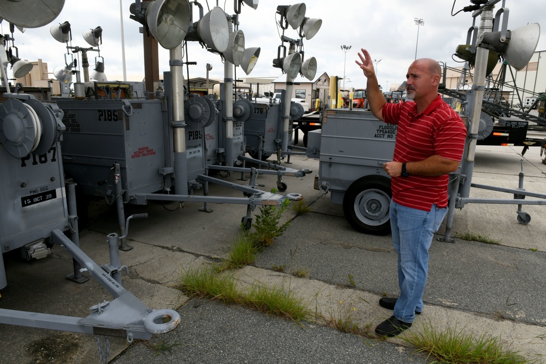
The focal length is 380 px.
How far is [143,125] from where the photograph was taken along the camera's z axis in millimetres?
5172

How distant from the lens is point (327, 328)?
10.4 feet

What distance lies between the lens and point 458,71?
35.6 ft

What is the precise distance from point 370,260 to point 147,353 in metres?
2.72

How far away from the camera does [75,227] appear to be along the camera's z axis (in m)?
3.73

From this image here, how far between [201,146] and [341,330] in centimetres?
411

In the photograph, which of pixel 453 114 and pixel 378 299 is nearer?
pixel 453 114

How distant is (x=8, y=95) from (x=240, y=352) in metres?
2.71

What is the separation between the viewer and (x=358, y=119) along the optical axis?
5.43 metres

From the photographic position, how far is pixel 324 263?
444 cm

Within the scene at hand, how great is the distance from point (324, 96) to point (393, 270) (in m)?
34.6

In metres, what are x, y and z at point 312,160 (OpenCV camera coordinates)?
(1.23, -0.67, 12.03)

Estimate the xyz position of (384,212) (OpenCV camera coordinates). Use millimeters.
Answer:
(1544, 417, 5324)

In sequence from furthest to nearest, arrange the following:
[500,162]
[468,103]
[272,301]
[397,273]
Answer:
1. [500,162]
2. [468,103]
3. [397,273]
4. [272,301]

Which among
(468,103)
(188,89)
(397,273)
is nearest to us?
(397,273)

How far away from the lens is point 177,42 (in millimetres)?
4758

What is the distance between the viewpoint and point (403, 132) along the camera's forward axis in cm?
303

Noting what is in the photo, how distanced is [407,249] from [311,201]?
416 cm

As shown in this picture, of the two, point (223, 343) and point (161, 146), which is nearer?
point (223, 343)

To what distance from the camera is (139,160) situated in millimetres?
5164

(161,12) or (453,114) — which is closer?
(453,114)

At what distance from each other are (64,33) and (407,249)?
27.7ft

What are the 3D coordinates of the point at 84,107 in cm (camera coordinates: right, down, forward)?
(-254, -101, 517)
